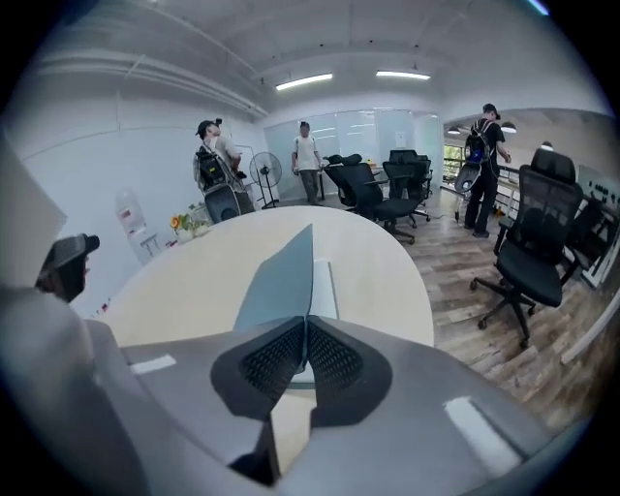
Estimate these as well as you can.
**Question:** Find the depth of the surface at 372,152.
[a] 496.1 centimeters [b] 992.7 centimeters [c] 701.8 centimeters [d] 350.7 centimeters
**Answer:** d

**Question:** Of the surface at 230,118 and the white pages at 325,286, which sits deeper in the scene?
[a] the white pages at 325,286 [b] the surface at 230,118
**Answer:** b

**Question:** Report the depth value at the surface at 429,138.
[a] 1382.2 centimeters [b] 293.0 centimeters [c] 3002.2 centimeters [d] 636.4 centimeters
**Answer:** b

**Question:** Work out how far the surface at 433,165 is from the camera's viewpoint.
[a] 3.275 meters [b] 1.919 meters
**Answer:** a

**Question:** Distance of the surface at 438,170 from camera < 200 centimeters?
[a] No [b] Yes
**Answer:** a

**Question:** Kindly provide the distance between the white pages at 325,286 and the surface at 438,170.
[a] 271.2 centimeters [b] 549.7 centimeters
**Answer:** b

